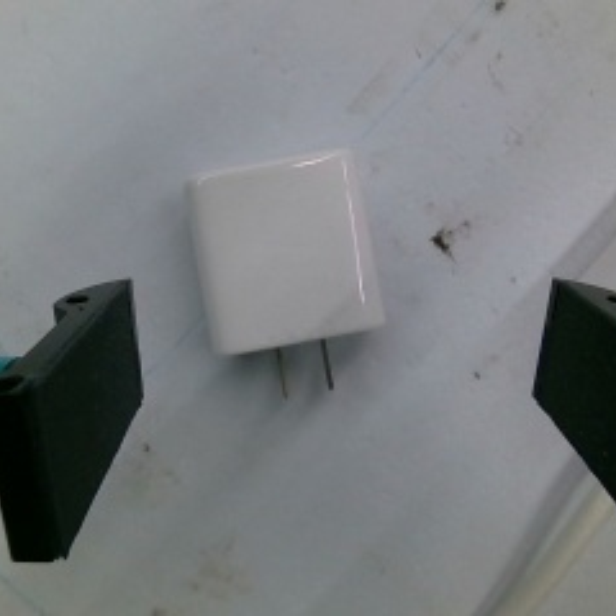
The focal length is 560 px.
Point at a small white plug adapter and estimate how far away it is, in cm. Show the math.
Position in the image: (286, 250)
Edge pixels: (268, 166), (299, 340)
Apparent size = sqrt((299 - 268)^2 + (340 - 166)^2) = 177 px
Real size ≈ 4.6 cm
Depth = focal length * real size / apparent size = 560 * 4.6 / 177 = 14.6 cm
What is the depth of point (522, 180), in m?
0.174
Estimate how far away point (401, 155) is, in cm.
17.3
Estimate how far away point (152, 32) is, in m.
0.170
